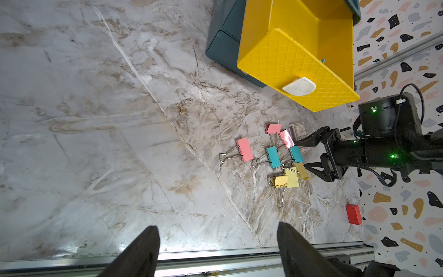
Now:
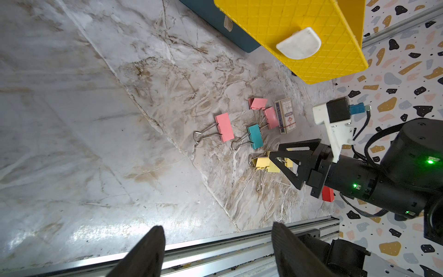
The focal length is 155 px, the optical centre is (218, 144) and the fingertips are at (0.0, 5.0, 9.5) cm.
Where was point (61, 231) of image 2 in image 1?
[124, 228]
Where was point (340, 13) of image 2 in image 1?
[325, 67]
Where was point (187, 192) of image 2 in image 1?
[214, 205]
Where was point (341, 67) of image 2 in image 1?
[338, 99]
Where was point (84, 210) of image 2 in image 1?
[140, 213]
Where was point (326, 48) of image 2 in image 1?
[321, 87]
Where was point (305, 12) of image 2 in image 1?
[300, 68]
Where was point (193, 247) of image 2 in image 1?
[220, 257]
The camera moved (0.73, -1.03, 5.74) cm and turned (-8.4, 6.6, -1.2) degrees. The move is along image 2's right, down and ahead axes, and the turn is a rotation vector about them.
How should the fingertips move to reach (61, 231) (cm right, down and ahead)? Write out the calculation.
In image 1: (124, 228)
Lens distortion: small
With the camera's turn undone = (124, 228) rotated by (8.4, -6.6, 1.2) degrees = (104, 204)
Disparity in x = 104 - 61 = 43 px
Pixels from centre = 104 - 218 = -114 px
Depth = (focal length × move right - pixels from centre × move ahead) / disparity = (155 × 0.73 - (-114) × 5.74) / 43 = (113.15 - (-654.36)) / 43 = 767.51 / 43 = 17.8 cm
Right of the camera ≈ -18.1 cm
Down from the camera ≈ 9.3 cm
Offset = (right, down, depth) - fingertips = (-18.1, 9.3, 17.8) - (0.0, 5.0, 9.5) = (-18.1, 4.3, 8.3) cm
Between the fingers? no
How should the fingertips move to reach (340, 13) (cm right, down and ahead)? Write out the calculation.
In image 1: (325, 67)
Lens distortion: small
With the camera's turn undone = (325, 67) rotated by (8.4, -6.6, 1.2) degrees = (310, 46)
Disparity in y = 46 - 13 = 33 px
Pixels from centre = 46 - 144 = -98 px
Depth = (focal length × move down - pixels from centre × move ahead) / disparity = (155 × (-1.03) - (-98) × 5.74) / 33 = (-159.65 - (-562.52)) / 33 = 402.87 / 33 = 12.2 cm
Right of the camera ≈ 9.6 cm
Down from the camera ≈ -9.6 cm
Offset = (right, down, depth) - fingertips = (9.6, -9.6, 12.2) - (0.0, 5.0, 9.5) = (9.6, -14.6, 2.7) cm
Between the fingers? no
